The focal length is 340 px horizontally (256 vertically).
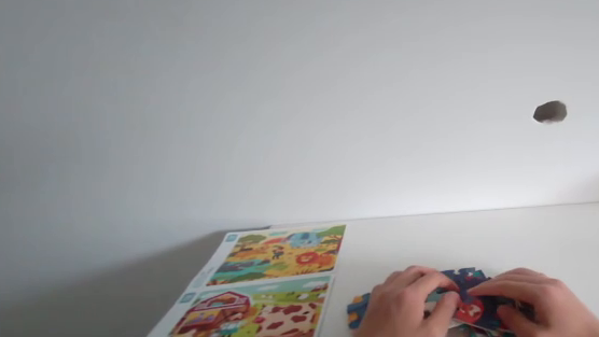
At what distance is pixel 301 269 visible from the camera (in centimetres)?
49.1

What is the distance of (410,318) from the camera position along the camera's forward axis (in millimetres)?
292

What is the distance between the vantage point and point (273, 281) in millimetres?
489

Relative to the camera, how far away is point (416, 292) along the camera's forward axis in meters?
0.308

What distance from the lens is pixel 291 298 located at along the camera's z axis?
45.1cm

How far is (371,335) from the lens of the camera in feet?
0.983

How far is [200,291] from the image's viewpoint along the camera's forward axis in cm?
51.8

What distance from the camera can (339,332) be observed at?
14.75 inches
